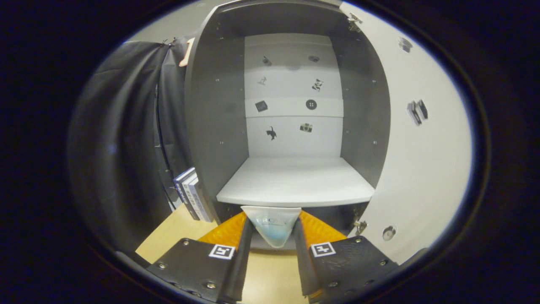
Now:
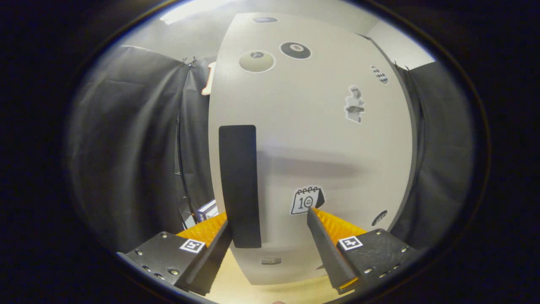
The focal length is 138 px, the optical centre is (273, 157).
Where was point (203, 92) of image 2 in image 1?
[180, 64]
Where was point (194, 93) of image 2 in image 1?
[172, 67]
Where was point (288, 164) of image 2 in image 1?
moved
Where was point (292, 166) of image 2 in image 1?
moved
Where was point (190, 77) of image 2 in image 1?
[169, 55]
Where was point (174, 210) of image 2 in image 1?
[158, 186]
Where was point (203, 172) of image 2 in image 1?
[182, 142]
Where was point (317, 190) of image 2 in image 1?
moved
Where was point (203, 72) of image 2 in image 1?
[182, 47]
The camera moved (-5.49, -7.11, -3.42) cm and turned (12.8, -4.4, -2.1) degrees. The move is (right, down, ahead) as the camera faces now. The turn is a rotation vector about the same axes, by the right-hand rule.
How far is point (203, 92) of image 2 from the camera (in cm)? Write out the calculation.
Match in image 1: (180, 64)
Lens distortion: too large to triangulate
Depth by eye ≈ 68.0 cm
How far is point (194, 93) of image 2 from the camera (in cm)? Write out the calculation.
Match in image 1: (172, 67)
Lens distortion: too large to triangulate
Depth by eye ≈ 69.3 cm
